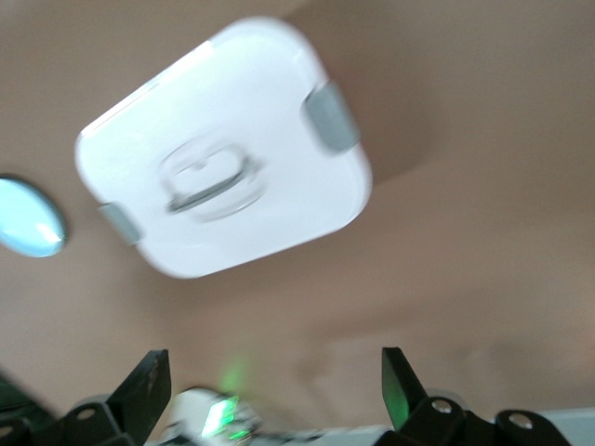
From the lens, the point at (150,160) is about 16.4 inches away.
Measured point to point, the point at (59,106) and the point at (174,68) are 13.8 inches apart.
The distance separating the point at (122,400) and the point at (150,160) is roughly 13.8 inches.
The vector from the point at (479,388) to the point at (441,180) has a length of 19.2 inches.
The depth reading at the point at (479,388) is 29.0 inches.
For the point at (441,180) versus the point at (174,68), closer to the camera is the point at (174,68).
